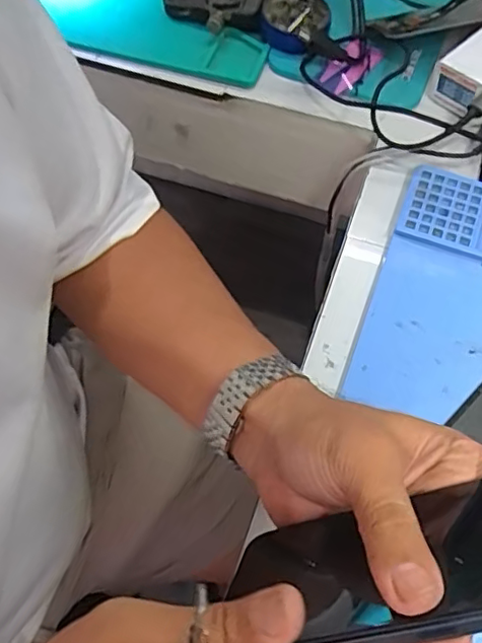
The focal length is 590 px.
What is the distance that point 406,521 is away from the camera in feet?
0.684

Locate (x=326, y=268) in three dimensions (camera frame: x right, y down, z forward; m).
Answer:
(0.089, -0.054, 0.607)

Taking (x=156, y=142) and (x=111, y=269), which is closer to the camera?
(x=111, y=269)

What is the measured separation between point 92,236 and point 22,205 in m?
0.093

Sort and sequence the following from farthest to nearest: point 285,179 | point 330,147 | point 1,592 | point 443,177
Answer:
point 285,179 → point 330,147 → point 443,177 → point 1,592

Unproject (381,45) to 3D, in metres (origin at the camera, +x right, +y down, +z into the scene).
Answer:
(0.121, -0.236, 0.506)

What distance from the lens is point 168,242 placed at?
0.403m

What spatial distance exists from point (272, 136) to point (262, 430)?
32.4cm

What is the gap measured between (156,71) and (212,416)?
0.342 meters

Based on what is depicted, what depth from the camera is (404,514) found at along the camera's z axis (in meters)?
0.211

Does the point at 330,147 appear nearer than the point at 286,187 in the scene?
Yes

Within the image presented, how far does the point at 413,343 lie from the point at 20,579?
29.4cm

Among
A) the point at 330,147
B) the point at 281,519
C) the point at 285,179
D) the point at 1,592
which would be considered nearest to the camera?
the point at 281,519

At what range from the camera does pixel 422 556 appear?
0.202m

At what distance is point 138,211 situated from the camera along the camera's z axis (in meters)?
0.396

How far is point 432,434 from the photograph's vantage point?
0.845 ft

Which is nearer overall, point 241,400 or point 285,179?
point 241,400

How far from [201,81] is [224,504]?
0.365 meters

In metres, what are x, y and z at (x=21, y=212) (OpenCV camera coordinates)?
(-0.098, -0.049, 0.284)

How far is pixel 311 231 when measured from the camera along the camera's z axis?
4.442 ft

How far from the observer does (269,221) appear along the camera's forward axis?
1.385 metres

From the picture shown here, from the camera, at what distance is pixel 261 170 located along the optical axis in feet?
1.894
